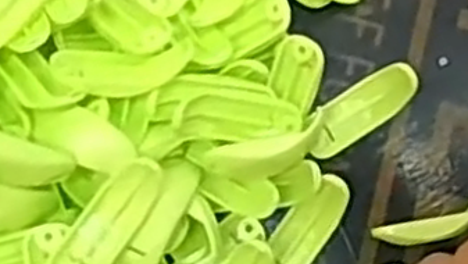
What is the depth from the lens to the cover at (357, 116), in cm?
30.7
